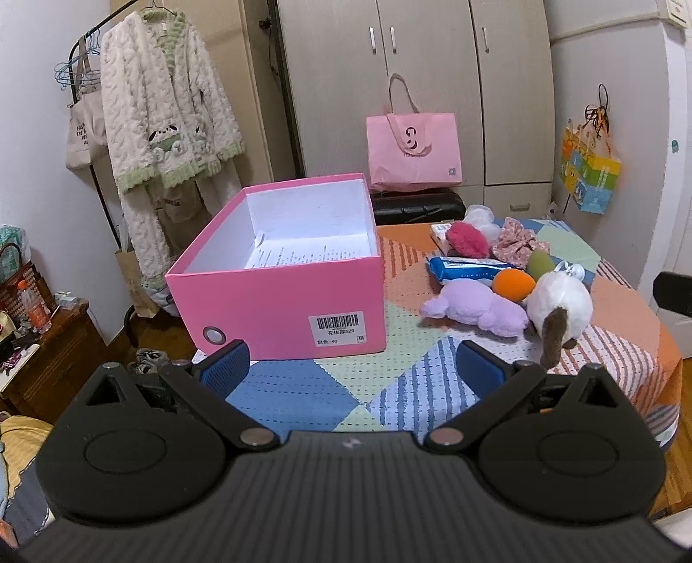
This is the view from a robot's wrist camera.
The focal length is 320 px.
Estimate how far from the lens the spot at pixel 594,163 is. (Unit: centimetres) 72.0
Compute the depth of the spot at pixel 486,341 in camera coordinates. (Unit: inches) 12.1
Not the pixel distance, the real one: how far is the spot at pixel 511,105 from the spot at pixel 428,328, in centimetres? 112.4
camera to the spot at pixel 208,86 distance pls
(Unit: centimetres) 97.0
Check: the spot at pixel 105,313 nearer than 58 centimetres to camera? Nope.
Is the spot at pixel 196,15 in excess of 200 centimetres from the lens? Nope.
